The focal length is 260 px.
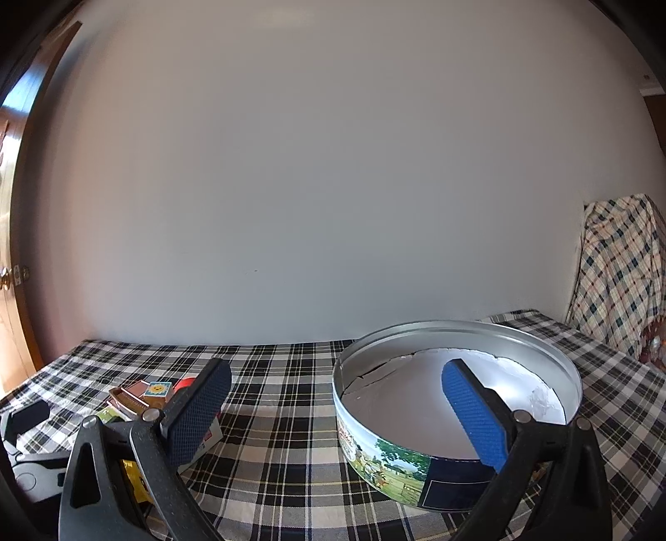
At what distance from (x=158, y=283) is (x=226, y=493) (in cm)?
40.8

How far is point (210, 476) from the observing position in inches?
6.25

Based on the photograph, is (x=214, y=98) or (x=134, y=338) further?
(x=134, y=338)

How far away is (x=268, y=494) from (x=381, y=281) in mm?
367

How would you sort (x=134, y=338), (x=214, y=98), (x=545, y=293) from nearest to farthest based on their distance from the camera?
(x=214, y=98) < (x=134, y=338) < (x=545, y=293)

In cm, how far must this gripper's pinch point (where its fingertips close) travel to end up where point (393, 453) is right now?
7.7

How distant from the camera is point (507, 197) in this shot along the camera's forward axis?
0.425 m

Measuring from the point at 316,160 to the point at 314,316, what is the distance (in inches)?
10.58

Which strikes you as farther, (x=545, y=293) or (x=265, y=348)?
(x=545, y=293)

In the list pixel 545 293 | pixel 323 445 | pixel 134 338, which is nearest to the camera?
pixel 323 445

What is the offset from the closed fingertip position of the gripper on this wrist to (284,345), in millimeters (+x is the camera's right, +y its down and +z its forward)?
(-93, 68, 313)

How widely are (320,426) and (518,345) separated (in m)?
0.270

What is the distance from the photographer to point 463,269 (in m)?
0.451

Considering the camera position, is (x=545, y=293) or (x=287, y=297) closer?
(x=287, y=297)

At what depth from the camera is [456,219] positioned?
429mm

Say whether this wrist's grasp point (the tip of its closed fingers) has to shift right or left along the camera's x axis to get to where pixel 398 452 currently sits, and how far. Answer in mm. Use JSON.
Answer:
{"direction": "right", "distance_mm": 38}

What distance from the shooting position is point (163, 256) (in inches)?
15.81

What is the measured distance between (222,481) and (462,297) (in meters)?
0.487

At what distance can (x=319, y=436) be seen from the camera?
22.3 centimetres

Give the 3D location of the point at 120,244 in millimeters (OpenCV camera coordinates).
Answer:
(-448, -89, 386)

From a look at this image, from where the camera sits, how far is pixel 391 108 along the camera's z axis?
370 mm

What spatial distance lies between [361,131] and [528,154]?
40.3 cm

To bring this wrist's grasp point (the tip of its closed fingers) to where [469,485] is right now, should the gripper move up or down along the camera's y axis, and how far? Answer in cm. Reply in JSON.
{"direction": "down", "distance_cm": 8.3}

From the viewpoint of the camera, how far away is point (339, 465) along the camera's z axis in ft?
0.605

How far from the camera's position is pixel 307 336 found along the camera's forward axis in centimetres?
45.1

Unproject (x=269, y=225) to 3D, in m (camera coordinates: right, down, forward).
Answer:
(-0.110, -0.103, 0.408)

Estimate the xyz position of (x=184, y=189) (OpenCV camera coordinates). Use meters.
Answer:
(-0.275, -0.177, 0.380)
